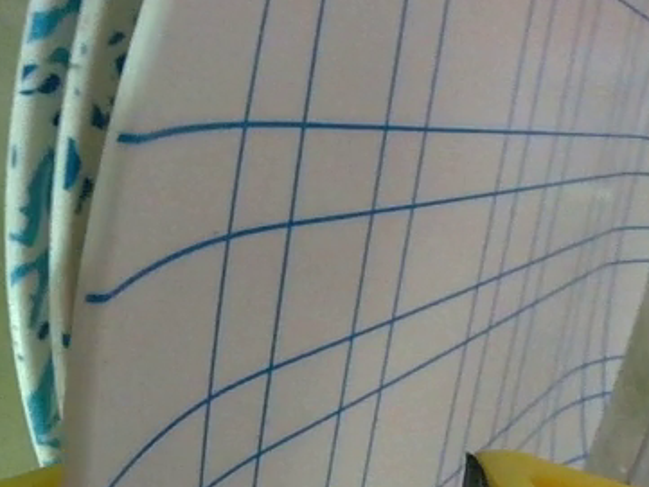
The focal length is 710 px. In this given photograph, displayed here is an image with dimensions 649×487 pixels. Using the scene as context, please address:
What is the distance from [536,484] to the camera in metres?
0.08

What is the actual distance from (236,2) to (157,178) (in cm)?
2.3

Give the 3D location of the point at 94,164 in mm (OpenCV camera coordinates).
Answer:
(-26, -9, 79)

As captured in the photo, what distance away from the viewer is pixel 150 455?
8.3 cm

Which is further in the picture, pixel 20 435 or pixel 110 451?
pixel 20 435

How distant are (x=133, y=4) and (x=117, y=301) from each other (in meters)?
0.03

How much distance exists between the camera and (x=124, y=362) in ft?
0.24

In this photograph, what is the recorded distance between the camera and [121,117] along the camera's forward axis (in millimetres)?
68

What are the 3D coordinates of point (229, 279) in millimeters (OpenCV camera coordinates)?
(-12, 5, 90)

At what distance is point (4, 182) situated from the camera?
92mm

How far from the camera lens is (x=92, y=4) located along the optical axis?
0.07m

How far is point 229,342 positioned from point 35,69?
0.136ft

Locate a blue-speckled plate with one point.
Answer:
[67, 133]

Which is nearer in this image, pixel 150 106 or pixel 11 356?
pixel 150 106

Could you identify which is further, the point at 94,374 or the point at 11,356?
the point at 11,356

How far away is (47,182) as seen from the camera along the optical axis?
0.08 metres

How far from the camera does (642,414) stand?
41.8cm

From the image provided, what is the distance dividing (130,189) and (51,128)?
18mm
